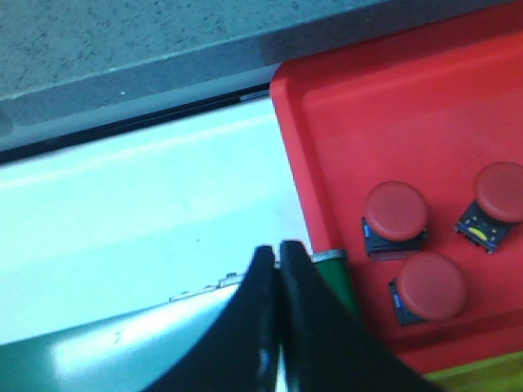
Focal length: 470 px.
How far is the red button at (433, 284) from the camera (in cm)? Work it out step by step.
True size: about 3.5 cm
Opposite edges: (409, 309), (455, 263)
Size in pixels = sqrt((455 - 409)^2 + (309 - 263)^2) = 65 px
Depth = focal length * true size / size in pixels = 470 * 3.5 / 65 = 25.3 cm
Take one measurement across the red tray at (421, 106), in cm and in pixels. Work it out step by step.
True size: about 23.1 cm
Opposite edges: (423, 27), (510, 351)
Size in pixels = sqrt((510 - 423)^2 + (351 - 27)^2) = 335 px
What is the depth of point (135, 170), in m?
0.402
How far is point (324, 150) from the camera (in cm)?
38.1
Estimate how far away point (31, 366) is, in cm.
27.4
